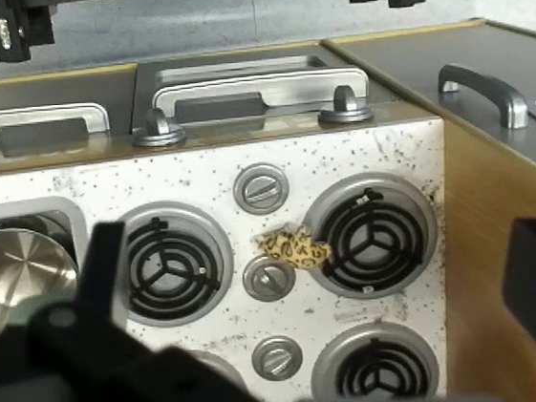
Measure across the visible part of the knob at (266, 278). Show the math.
True size: about 5.2 cm
Opposite edges: (244, 271), (293, 287)
Apparent size = sqrt((293 - 244)^2 + (287 - 271)^2) = 52 px
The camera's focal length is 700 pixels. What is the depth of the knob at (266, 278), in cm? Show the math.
Depth = focal length * true size / apparent size = 700 * 5.2 / 52 = 70.0 cm
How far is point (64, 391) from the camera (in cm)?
10.5
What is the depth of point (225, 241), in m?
0.692
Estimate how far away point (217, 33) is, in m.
1.171
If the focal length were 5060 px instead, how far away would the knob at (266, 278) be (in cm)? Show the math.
Depth = focal length * true size / apparent size = 5060 * 5.2 / 52 = 506.0 cm
